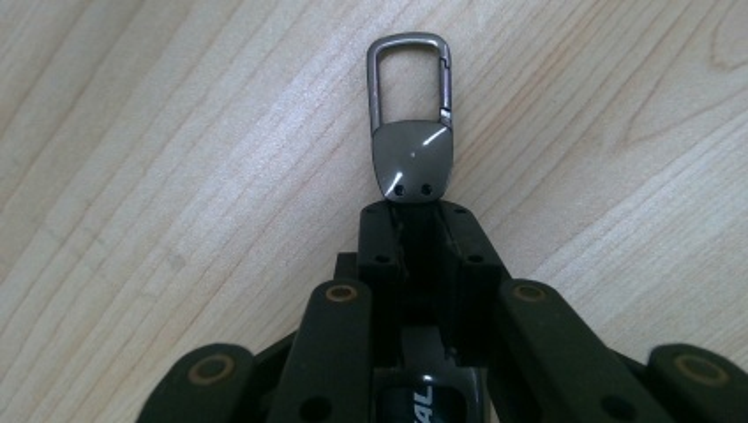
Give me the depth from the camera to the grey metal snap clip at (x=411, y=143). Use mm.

85 mm.

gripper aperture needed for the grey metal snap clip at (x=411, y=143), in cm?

2 cm.

